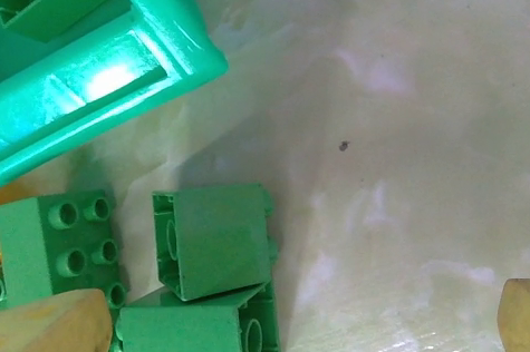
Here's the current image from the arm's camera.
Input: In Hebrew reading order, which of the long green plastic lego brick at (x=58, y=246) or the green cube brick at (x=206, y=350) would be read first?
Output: the green cube brick
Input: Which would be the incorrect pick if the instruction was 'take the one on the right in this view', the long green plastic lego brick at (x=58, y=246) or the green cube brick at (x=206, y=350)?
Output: the long green plastic lego brick
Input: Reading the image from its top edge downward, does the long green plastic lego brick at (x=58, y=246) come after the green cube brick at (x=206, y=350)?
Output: no
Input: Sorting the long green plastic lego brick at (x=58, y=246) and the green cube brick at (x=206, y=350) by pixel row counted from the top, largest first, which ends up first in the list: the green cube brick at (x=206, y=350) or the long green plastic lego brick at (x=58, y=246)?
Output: the green cube brick
